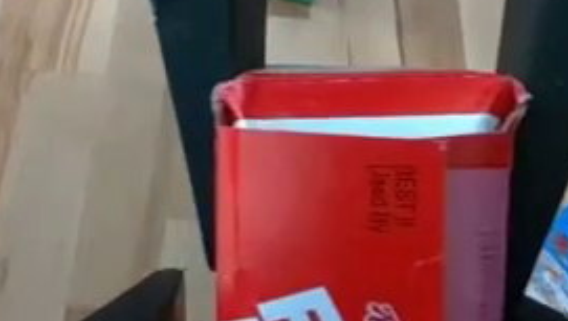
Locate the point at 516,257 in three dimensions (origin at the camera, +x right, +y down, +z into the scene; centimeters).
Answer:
(3.0, 1.3, 8.8)

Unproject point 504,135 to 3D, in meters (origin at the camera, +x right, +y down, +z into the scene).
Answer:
(0.025, -0.003, 0.079)

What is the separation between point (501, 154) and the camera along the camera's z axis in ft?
0.26

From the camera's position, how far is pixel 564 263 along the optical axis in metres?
0.32

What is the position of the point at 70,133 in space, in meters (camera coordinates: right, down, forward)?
(-0.119, -0.015, 0.374)

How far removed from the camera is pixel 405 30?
0.44 m

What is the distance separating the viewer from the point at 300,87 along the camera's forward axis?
79 millimetres

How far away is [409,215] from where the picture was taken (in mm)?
74

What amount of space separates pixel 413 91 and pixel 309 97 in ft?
0.04

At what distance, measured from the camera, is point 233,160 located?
0.253 ft

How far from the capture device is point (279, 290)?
0.245 feet

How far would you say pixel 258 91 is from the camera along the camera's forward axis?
7.9 cm

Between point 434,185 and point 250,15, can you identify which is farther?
point 250,15

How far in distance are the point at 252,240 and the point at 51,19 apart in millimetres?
374

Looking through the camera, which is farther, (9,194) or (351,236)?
(9,194)

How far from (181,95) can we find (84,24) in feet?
1.14

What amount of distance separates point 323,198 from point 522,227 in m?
0.03

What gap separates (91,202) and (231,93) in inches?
11.57

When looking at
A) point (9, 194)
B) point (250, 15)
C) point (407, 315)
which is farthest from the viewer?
point (9, 194)

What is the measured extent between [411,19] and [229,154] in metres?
0.39

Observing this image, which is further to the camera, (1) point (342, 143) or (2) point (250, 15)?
(2) point (250, 15)

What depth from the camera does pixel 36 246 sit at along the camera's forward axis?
33.9 cm

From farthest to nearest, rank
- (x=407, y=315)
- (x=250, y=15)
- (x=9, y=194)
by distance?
1. (x=9, y=194)
2. (x=250, y=15)
3. (x=407, y=315)
